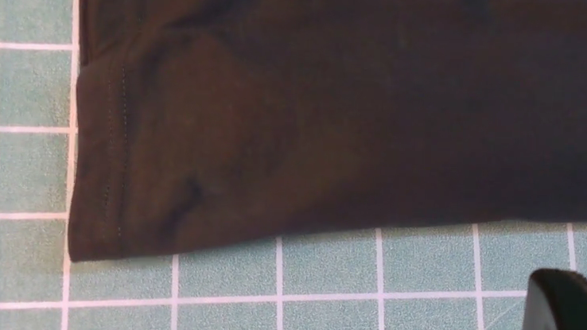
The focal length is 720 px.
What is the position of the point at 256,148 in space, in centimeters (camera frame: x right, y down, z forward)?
(-1.8, -0.8, 34.4)

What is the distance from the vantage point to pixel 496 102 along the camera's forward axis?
352 millimetres

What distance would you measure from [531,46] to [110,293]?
237 mm

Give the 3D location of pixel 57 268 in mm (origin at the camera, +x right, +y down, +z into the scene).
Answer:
(-107, 47, 333)

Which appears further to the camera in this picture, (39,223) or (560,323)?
(39,223)

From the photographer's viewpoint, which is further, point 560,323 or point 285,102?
point 285,102

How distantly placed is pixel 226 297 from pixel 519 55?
0.188m

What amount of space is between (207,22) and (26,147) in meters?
0.103

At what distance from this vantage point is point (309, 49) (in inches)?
13.90

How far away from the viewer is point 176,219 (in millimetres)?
337

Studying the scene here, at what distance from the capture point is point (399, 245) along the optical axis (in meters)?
0.348

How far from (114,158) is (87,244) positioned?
4.1cm

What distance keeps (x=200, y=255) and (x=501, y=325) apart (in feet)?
0.487

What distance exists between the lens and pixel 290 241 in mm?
343

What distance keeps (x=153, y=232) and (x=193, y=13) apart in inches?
4.25

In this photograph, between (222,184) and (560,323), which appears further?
(222,184)

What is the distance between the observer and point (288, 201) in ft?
1.118

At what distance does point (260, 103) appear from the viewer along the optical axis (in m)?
0.348

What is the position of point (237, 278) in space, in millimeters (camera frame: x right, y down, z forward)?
(-26, 53, 339)

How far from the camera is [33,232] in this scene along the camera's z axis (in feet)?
1.095

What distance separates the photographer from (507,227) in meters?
0.354
